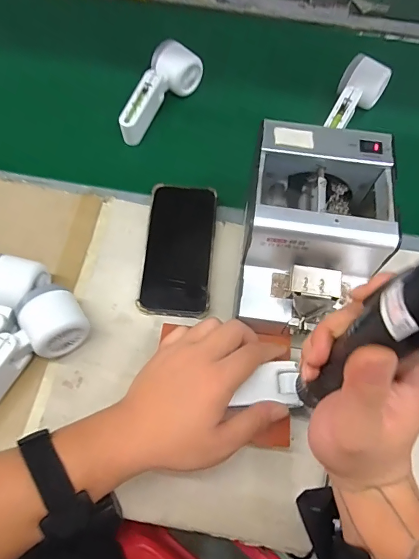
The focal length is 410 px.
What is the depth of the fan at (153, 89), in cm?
56.4
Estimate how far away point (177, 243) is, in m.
0.46
